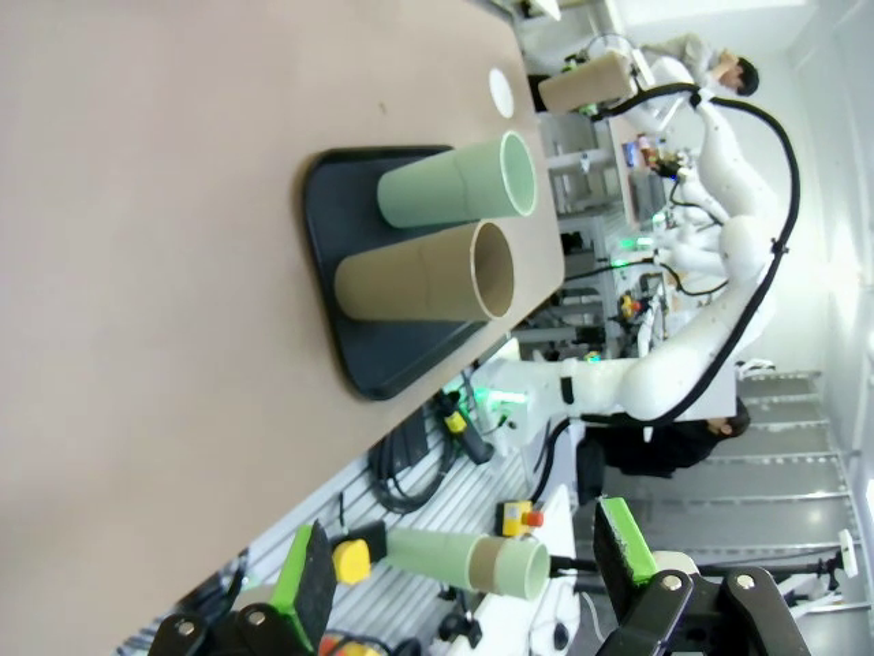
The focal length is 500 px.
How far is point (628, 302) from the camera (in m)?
2.31
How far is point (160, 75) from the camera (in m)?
0.31
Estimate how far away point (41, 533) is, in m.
0.23
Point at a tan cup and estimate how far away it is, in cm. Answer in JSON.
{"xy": [451, 274], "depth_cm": 39.4}
